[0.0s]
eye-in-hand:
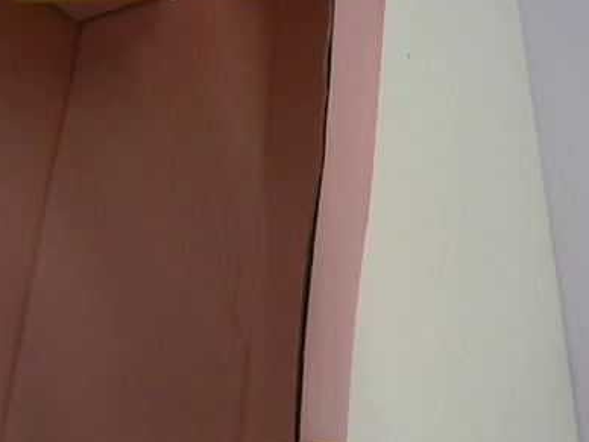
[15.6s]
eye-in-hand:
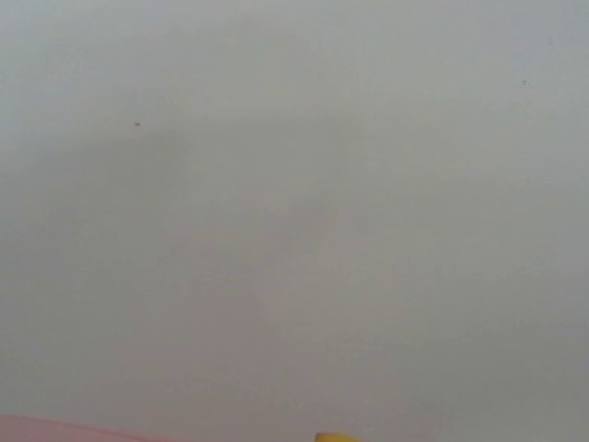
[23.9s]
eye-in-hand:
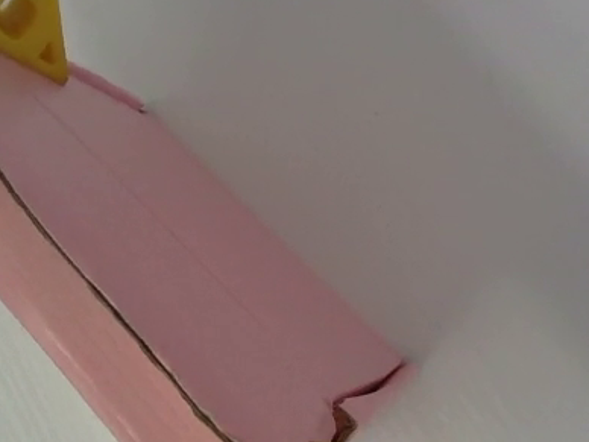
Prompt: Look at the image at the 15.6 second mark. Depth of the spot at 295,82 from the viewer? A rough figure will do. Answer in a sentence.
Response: As far as I can tell, the spot at 295,82 is 11 in from the camera.

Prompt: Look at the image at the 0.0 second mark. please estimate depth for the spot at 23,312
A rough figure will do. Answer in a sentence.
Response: Seen from the camera, the spot at 23,312 lies at a depth of 7 in.

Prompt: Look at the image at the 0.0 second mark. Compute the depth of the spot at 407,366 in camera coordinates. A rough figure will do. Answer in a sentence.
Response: The spot at 407,366 lies at roughly 13 in from the camera.

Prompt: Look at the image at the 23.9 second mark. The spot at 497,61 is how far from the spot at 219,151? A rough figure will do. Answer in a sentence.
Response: The direct distance between the spot at 219,151 and the spot at 497,61 works out to 4 in.

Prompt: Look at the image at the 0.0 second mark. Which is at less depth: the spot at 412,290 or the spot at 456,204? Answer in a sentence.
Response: When the spot at 412,290 and the spot at 456,204 are compared by distance to the camera, the closer is the spot at 412,290.

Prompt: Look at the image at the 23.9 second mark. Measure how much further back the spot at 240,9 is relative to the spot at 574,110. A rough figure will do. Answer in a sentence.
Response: The spot at 240,9 is farther from the camera than the spot at 574,110 by 2 in.

